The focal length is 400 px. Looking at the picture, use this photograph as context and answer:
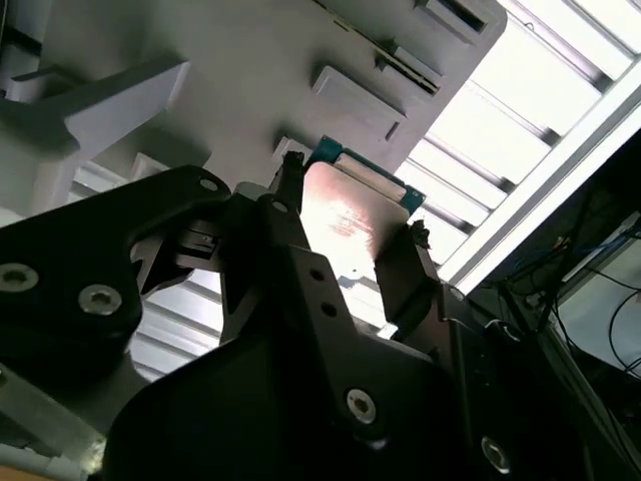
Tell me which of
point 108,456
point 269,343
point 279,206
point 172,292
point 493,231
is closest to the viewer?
point 108,456

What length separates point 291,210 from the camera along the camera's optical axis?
0.362ft

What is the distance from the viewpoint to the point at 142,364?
14.93 inches

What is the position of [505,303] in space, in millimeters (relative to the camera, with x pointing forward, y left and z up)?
(1197, -565, -195)

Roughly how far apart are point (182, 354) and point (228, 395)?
339 mm

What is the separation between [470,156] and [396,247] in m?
0.146

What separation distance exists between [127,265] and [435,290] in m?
0.087

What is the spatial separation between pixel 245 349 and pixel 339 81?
186 millimetres

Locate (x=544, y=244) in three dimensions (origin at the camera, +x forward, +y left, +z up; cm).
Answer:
(124.6, -71.2, -1.7)

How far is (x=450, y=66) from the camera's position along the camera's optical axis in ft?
0.741

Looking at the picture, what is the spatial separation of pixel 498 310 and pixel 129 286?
131.3cm

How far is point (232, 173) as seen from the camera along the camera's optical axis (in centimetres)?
26.6

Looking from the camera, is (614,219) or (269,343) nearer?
(269,343)

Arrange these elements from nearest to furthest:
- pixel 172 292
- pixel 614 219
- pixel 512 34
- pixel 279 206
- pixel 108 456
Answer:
pixel 108 456 < pixel 279 206 < pixel 512 34 < pixel 172 292 < pixel 614 219

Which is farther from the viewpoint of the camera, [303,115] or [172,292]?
[172,292]

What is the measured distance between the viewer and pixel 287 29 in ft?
0.718

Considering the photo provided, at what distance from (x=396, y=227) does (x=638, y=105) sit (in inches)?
8.12

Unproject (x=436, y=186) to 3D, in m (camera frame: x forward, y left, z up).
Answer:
(0.275, -0.081, 0.036)

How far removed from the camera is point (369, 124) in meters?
0.235

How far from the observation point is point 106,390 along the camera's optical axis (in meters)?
0.062

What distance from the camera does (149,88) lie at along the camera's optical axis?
0.192 meters

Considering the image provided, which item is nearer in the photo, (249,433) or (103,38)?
(249,433)

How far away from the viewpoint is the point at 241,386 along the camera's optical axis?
0.065 metres
